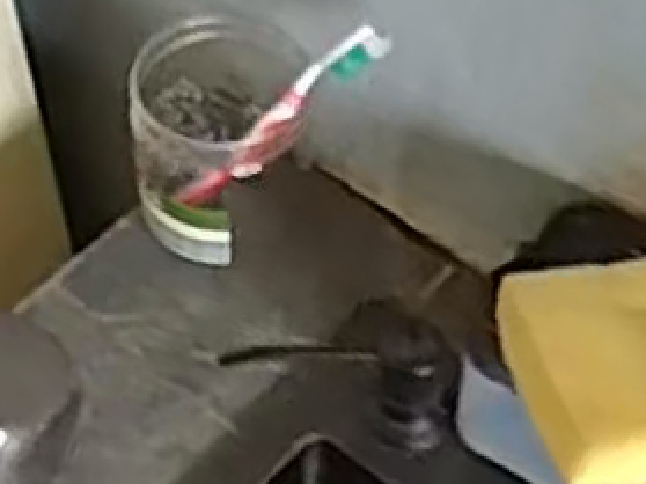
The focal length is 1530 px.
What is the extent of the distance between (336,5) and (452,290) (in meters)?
0.159

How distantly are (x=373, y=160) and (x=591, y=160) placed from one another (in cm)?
13.8

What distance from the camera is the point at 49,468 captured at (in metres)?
0.722

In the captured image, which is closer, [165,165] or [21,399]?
[21,399]

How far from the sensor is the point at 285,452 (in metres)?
0.725

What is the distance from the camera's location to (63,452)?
730mm

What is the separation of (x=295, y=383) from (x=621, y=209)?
17.5 cm

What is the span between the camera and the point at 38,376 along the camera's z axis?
2.296ft

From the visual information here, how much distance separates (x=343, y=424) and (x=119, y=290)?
14.3 cm

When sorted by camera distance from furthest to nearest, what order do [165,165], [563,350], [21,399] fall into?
[165,165] → [21,399] → [563,350]

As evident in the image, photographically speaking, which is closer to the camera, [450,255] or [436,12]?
[436,12]

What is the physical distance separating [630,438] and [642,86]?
0.484ft

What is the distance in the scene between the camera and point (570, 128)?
26.86 inches

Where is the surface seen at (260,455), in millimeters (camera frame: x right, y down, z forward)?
(-29, 100, 724)

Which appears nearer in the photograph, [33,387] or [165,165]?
[33,387]

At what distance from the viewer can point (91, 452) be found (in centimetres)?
73.1

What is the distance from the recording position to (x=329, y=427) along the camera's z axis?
73.1 cm

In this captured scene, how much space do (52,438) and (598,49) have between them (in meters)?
0.308

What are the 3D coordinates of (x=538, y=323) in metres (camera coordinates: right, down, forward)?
(0.089, 0.033, 0.630)

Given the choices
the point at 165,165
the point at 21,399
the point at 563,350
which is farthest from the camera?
the point at 165,165

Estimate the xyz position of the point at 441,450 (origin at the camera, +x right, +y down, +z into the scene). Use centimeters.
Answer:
(5.7, 10.0, 73.9)

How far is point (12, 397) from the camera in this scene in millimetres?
693

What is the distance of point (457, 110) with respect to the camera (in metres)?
0.731
